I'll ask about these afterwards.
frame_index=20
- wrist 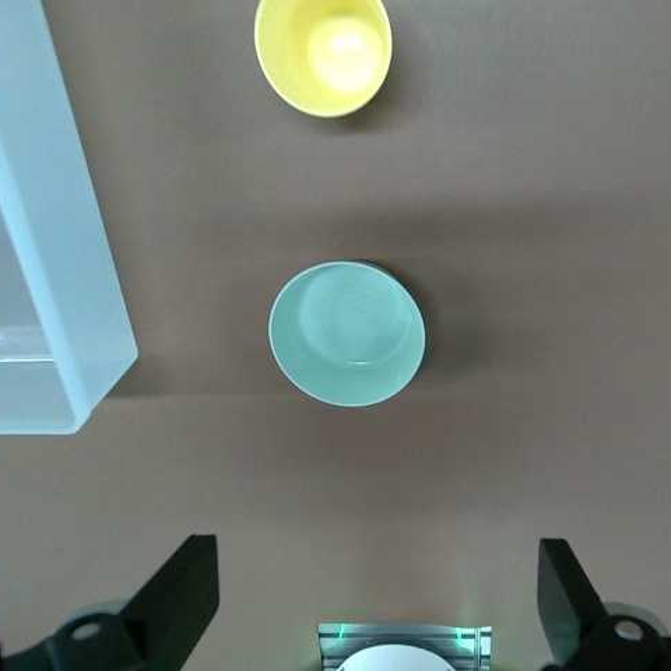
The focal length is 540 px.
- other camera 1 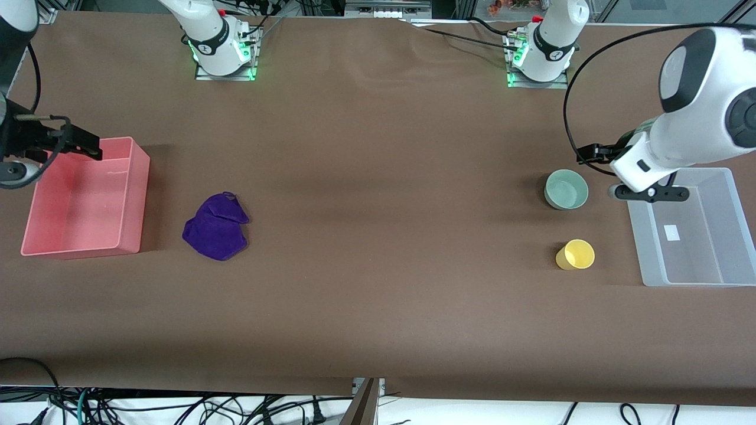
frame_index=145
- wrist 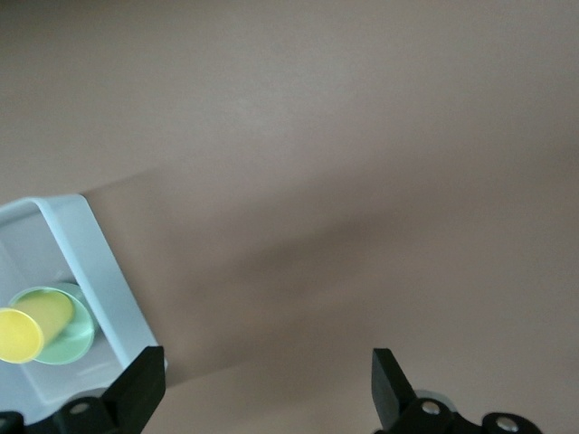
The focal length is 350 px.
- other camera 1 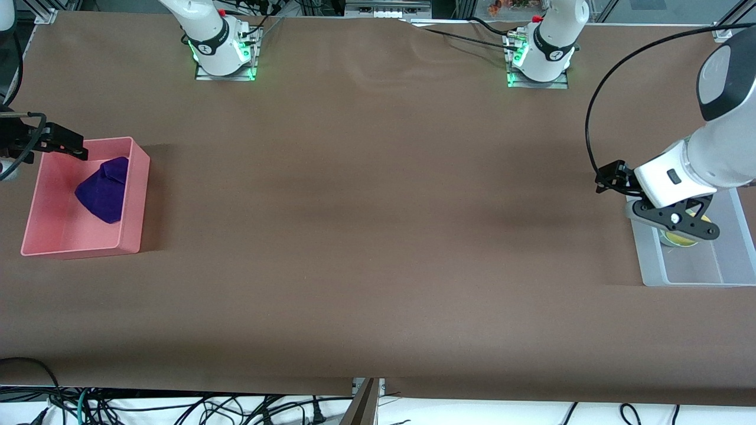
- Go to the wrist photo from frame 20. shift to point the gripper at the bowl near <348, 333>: 4.8 centimetres left, 4.2 centimetres up
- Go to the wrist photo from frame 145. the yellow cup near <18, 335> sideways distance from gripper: 33.3 centimetres left
